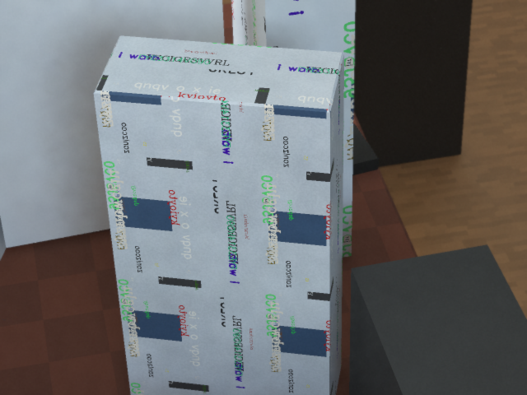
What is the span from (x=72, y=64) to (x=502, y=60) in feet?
6.23

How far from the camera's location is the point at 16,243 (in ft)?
2.32

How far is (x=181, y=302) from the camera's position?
1.908 feet

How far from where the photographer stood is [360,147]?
0.75 m

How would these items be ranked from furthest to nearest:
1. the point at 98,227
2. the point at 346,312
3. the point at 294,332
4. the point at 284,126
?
the point at 98,227 > the point at 346,312 > the point at 294,332 > the point at 284,126

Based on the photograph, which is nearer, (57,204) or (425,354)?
(425,354)

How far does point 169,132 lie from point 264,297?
0.276 feet

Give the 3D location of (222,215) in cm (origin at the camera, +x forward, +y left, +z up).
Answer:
(54.8, 1.5, -0.7)

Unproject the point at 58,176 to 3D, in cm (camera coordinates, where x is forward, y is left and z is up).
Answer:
(68.7, 9.6, 1.0)

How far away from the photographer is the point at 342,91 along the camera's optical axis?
54.2 centimetres

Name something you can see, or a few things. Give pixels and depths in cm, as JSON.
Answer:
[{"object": "box", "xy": [226, 215], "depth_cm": 54.8}]

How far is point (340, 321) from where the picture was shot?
619 millimetres

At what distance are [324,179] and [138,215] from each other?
0.08 meters

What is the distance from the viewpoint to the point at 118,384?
63.8 cm

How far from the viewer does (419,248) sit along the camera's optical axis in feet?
6.93

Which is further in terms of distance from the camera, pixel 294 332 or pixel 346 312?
pixel 346 312

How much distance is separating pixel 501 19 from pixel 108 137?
2116mm

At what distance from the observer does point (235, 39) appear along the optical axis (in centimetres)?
70.9
